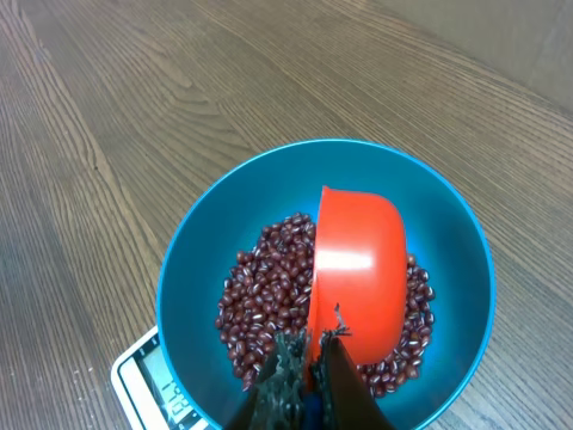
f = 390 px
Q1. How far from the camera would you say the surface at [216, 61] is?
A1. 47.6 centimeters

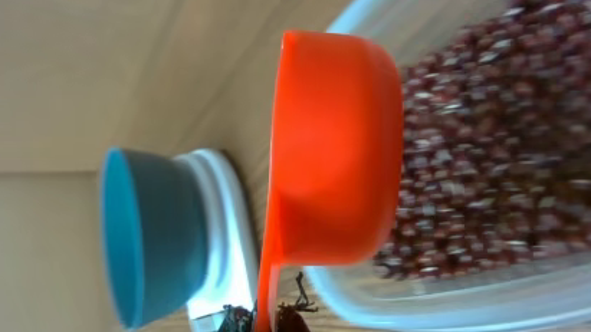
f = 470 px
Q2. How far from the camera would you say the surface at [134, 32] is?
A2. 62.7 centimeters

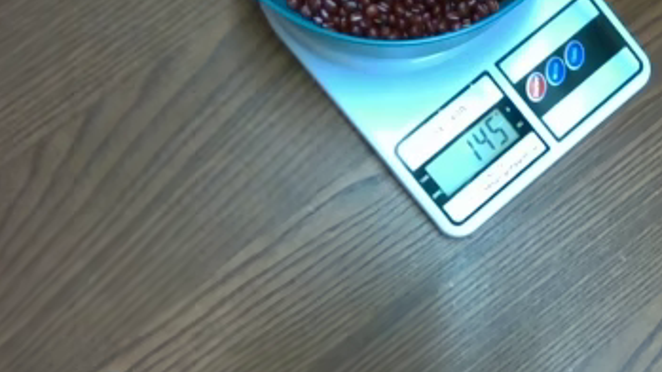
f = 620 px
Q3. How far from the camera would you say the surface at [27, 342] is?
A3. 36.2 centimeters

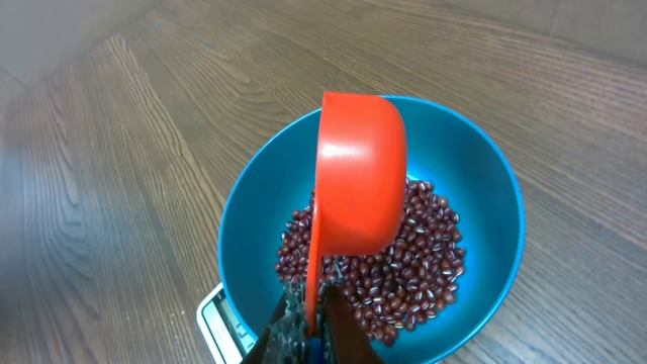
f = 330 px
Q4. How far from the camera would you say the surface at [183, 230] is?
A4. 35.0 centimeters

